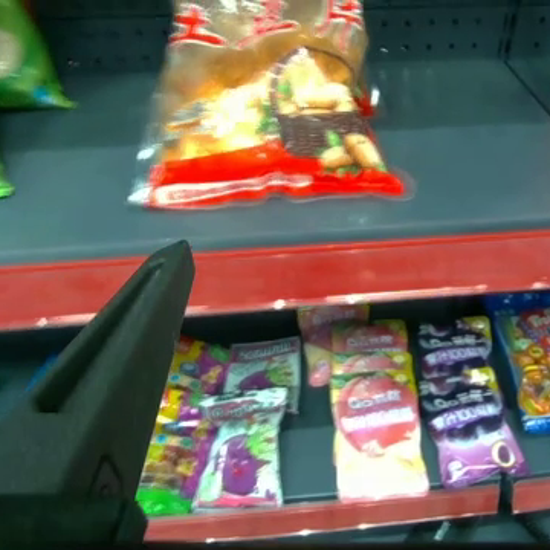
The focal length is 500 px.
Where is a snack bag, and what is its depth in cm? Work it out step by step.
Position in the image: (240, 478)
Endpoints: (238, 506), (243, 393)
Size in the image = √((243 − 238)² + (506 − 393)²) = 113 px
Actual size ≈ 13.8 cm
Depth = focal length × actual size / size in the image = 500 × 13.8 / 113 = 61.1 cm
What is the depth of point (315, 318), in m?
0.769
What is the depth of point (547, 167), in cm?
38.1
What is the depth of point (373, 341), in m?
0.742
